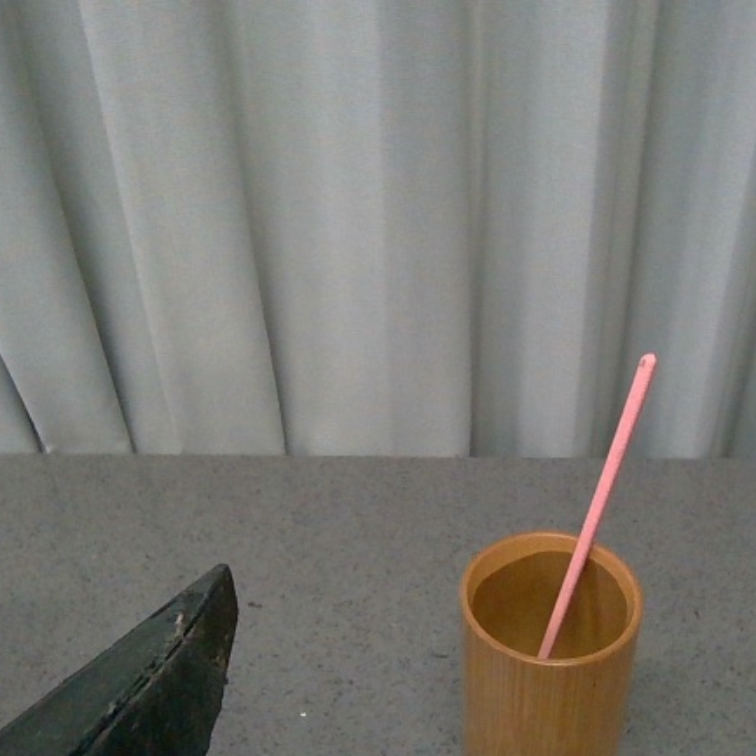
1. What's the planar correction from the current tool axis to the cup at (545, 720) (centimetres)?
Go 3.2 centimetres right and 18.5 centimetres down.
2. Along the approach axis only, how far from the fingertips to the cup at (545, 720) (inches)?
That'd be 4.6 inches.
